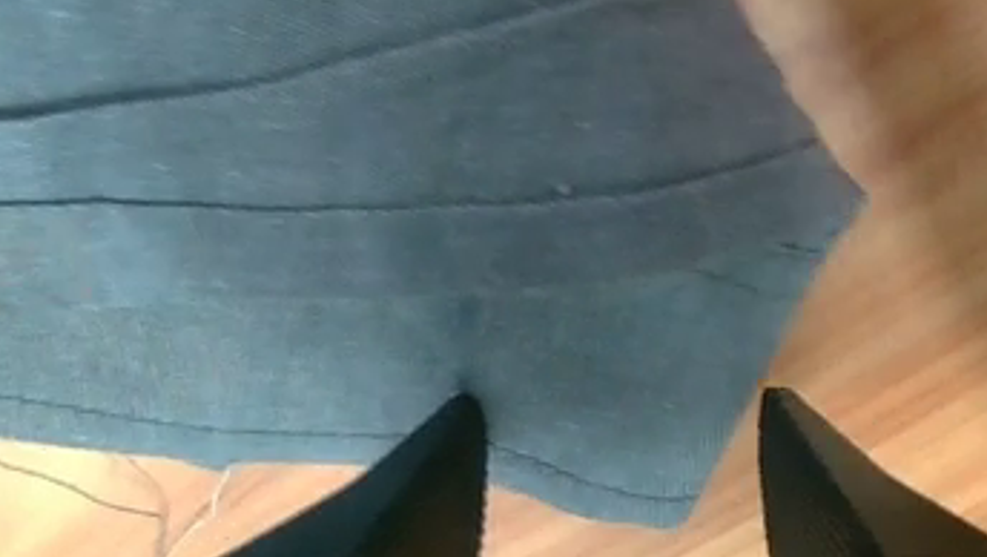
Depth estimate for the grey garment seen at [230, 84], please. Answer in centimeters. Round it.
13 centimetres.
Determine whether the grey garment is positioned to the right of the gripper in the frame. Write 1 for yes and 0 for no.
0
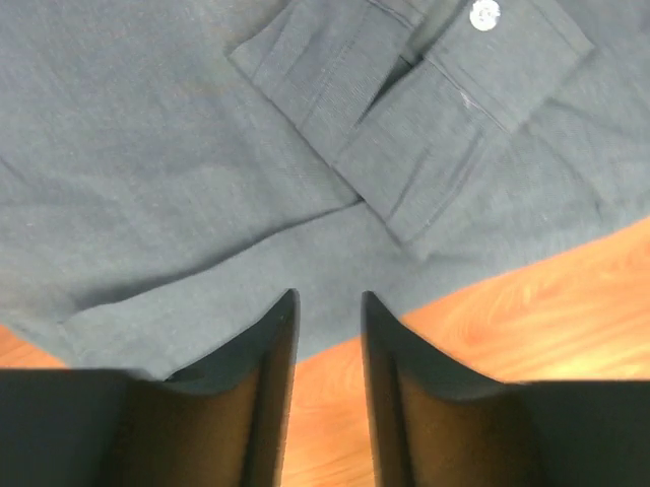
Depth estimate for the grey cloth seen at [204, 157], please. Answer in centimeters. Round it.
21 centimetres.
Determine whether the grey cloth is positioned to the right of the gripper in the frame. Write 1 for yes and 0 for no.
0
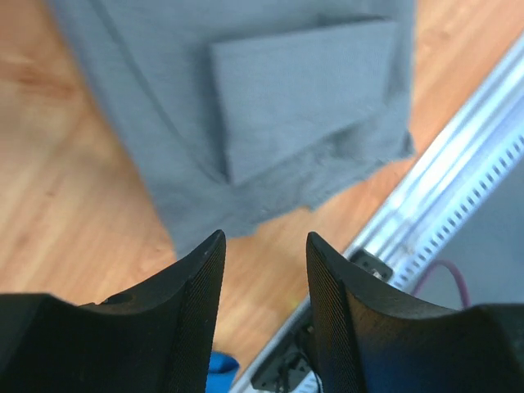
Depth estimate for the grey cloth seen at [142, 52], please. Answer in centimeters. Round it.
18 centimetres.
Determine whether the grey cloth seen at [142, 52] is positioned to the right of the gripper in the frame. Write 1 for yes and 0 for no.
0
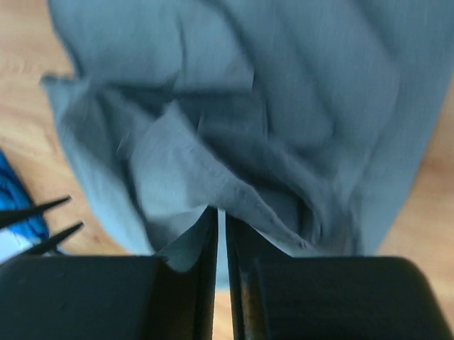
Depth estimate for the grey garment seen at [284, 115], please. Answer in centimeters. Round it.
16 centimetres.
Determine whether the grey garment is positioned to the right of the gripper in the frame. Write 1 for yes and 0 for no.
1
